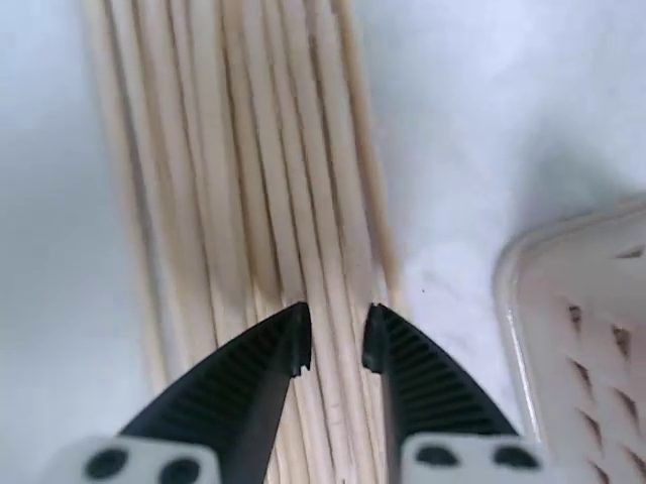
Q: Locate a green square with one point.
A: I can't tell, because I don't see any green square.
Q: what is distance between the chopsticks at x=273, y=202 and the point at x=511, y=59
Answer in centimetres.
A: about 8.2 centimetres
